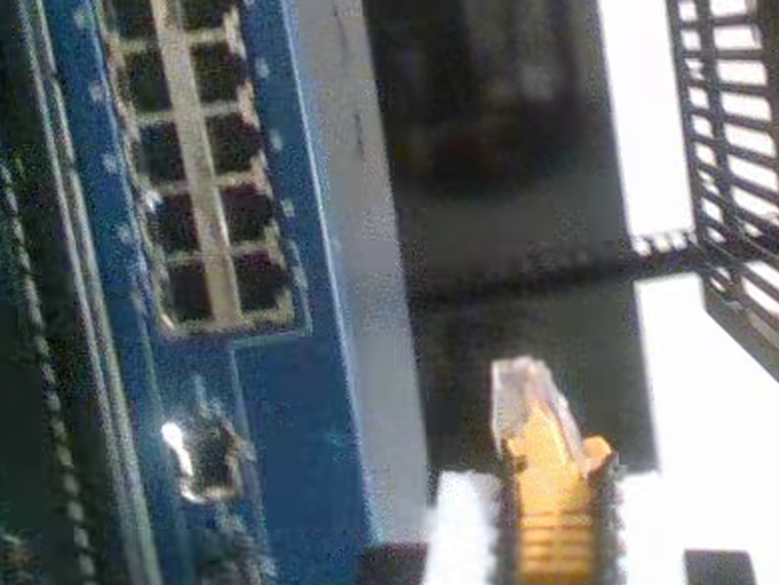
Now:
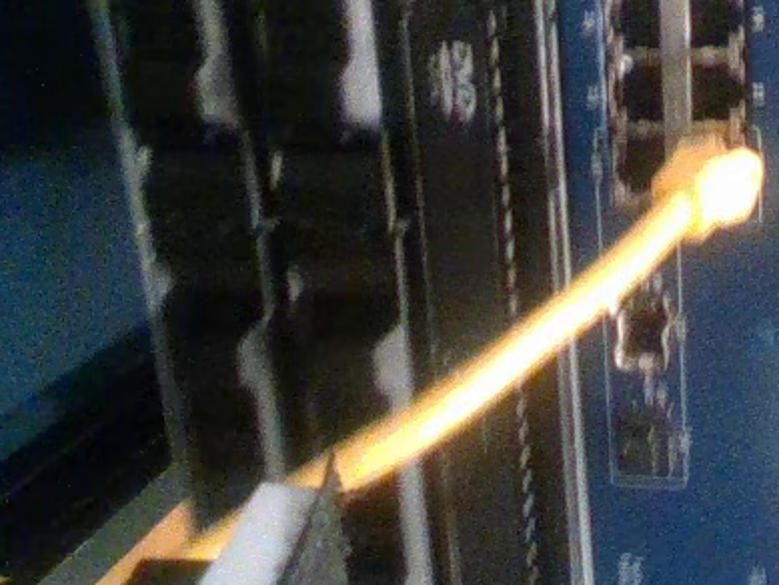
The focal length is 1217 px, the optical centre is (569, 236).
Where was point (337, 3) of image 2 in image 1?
out of view
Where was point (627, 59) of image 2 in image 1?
[154, 194]
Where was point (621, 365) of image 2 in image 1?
[191, 498]
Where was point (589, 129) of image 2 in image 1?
[126, 267]
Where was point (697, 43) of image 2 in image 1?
[222, 170]
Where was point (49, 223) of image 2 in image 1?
out of view
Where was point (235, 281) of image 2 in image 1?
out of view
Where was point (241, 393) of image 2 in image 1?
out of view
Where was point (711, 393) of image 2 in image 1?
[289, 510]
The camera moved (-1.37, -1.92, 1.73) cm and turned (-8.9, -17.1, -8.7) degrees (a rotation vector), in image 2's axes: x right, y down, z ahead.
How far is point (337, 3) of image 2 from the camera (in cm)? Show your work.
Match in image 1: out of view, so can't triangulate
Estimated depth ≈ 22.1 cm
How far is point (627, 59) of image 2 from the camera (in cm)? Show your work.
Match in image 1: (154, 194)
Lens distortion: small
With the camera's turn undone = (154, 194) rotated by (8.9, 17.1, 8.7) degrees = (552, -25)
Shift in y = -25 − 59 = -84 px
Pixels from centre = -25 − 236 = -261 px
Depth = (focal length × move down − pixels from centre × move ahead) / shift = (1217 × (-1.92) − (-261) × 1.73) / (-84) = (-2336.64 − (-451.53)) / (-84) = -1885.11 / (-84) = 22.4 cm
